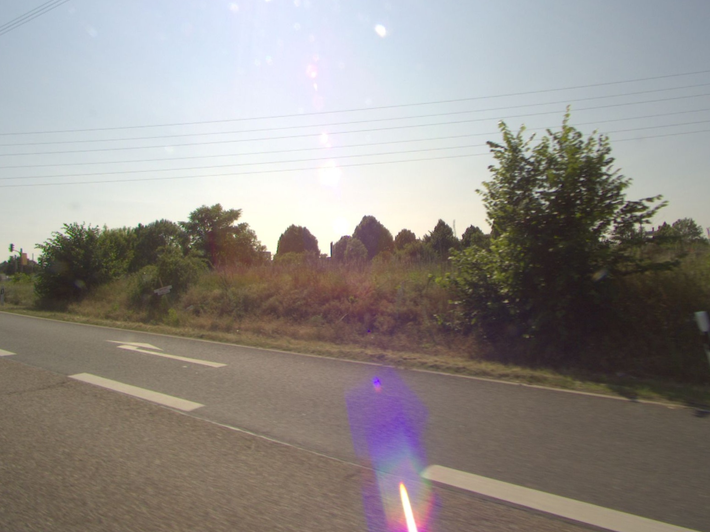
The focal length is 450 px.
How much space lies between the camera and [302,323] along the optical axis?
13.0 m

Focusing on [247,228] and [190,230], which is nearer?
[190,230]

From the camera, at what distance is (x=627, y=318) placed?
26.7 feet

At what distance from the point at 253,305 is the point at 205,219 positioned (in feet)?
158

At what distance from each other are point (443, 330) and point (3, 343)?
32.2 feet

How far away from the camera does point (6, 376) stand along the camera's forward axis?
6786mm

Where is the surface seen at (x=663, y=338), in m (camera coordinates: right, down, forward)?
(5.57, 1.27, 8.15)

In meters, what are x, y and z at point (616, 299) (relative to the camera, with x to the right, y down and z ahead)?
(4.64, 0.57, 8.02)

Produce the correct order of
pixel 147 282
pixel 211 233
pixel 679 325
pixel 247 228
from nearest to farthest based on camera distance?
pixel 679 325, pixel 147 282, pixel 211 233, pixel 247 228

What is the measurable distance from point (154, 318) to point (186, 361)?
373 inches

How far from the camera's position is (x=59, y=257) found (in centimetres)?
2335

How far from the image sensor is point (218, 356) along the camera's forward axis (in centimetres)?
841

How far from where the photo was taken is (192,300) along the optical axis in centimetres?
1671

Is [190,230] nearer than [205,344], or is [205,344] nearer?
[205,344]

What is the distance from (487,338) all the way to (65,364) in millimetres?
7958

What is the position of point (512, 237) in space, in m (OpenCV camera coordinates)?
(3.04, -0.54, 8.75)

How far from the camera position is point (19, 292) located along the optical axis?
26795 mm

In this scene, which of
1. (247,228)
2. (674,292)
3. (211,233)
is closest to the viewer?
(674,292)

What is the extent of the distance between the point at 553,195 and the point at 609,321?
2.42m

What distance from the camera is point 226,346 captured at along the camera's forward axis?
9.60 m

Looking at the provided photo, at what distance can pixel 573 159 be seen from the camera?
8.67m

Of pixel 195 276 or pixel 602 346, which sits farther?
pixel 195 276

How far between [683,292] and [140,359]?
1052 centimetres
